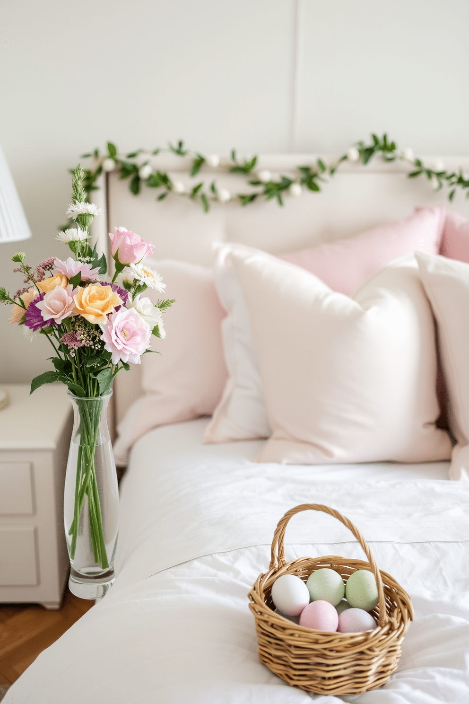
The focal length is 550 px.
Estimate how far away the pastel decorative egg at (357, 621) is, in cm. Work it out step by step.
Endpoints: (337, 627), (376, 625)
Real span ~ 4.7 cm
Apparent span = sqrt((376 - 337)**2 + (627 - 625)**2) = 39 px
Distance = focal length * real span / apparent span = 550 * 4.7 / 39 = 66.3 cm
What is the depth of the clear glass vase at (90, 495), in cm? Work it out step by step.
Endpoints: (90, 397), (89, 600)
Real span ~ 31.9 cm
Apparent span = sqrt((90 - 89)**2 + (600 - 397)**2) = 203 px
Distance = focal length * real span / apparent span = 550 * 31.9 / 203 = 86.4 cm
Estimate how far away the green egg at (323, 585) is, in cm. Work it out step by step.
Endpoints: (307, 586), (345, 586)
Real span ~ 4.9 cm
Apparent span = 345 - 307 = 38 px
Distance = focal length * real span / apparent span = 550 * 4.9 / 38 = 70.9 cm
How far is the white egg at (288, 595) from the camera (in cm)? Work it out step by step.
Endpoints: (290, 574), (290, 615)
Real span ~ 5.1 cm
Apparent span = 615 - 574 = 41 px
Distance = focal length * real span / apparent span = 550 * 5.1 / 41 = 68.4 cm
